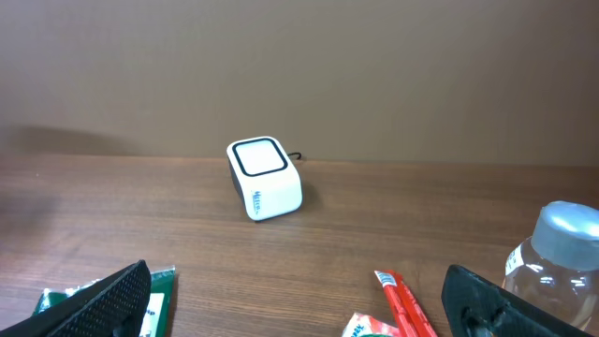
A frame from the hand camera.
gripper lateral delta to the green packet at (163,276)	Left 156 millimetres.
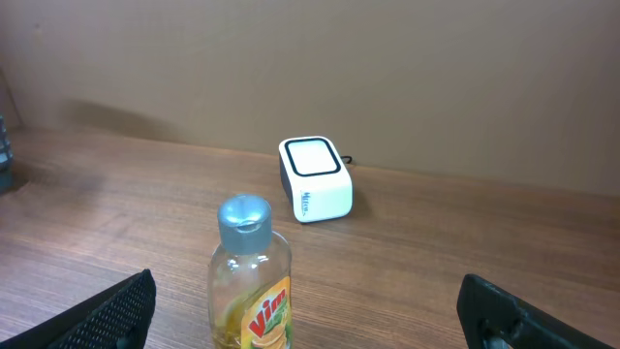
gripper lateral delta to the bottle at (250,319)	Left 35 millimetres.
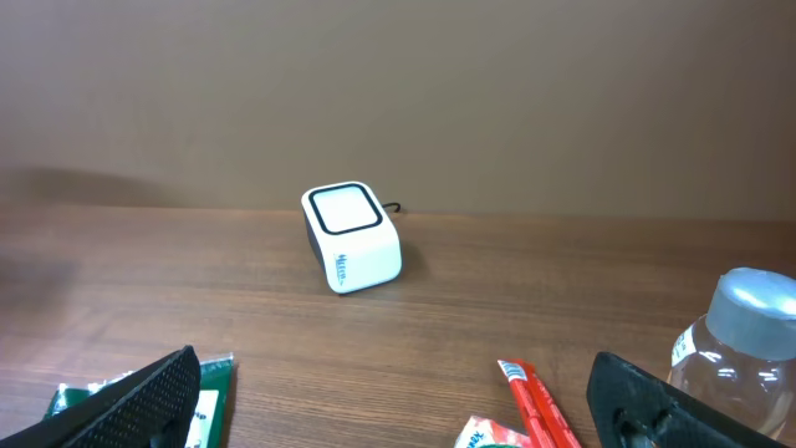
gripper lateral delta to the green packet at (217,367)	Left 155 millimetres.
